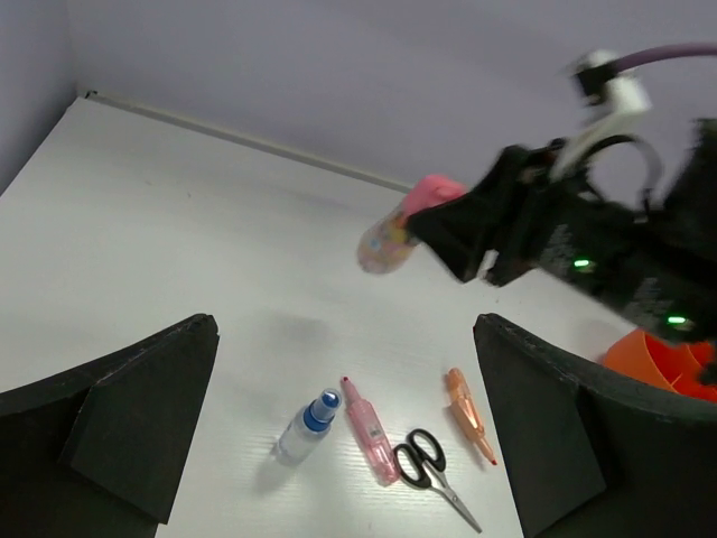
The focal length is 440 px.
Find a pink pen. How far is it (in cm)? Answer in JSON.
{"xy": [372, 437], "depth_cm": 45.0}
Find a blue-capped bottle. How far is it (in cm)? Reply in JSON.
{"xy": [309, 426], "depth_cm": 35.1}
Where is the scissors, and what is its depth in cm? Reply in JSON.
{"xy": [427, 464], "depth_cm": 46.3}
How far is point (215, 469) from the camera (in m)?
0.386
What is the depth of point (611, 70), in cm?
24.6
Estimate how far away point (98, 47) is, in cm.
60.5
